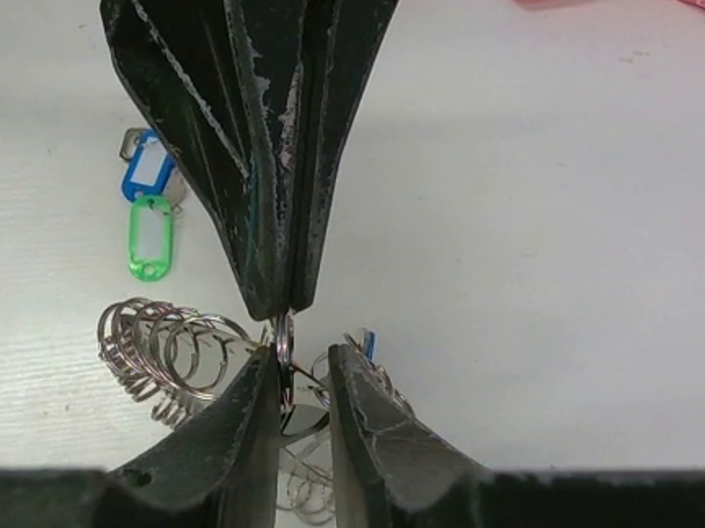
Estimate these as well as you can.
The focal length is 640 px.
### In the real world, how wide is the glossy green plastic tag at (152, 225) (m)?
0.022 meters

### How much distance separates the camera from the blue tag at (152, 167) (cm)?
35.2 centimeters

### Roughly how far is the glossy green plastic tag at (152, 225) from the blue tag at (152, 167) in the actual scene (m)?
0.036 meters

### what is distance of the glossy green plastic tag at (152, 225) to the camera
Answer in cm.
34.1 centimeters

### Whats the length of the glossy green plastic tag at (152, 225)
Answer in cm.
4.7 centimeters

